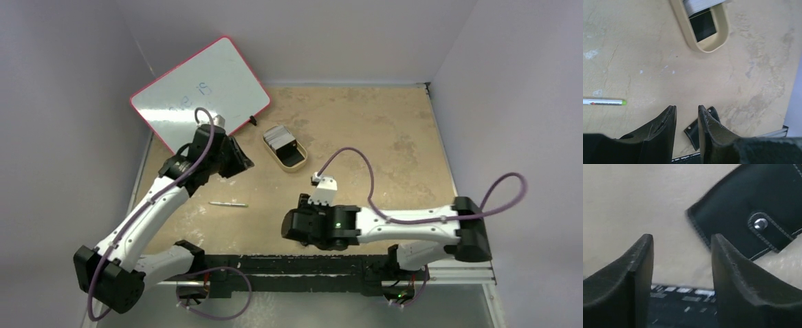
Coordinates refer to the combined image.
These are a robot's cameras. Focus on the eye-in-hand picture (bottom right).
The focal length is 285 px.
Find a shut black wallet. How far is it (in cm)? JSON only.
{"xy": [758, 209], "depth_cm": 24.3}
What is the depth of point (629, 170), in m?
0.29
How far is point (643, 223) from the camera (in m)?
0.30
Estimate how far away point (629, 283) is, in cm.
9.3
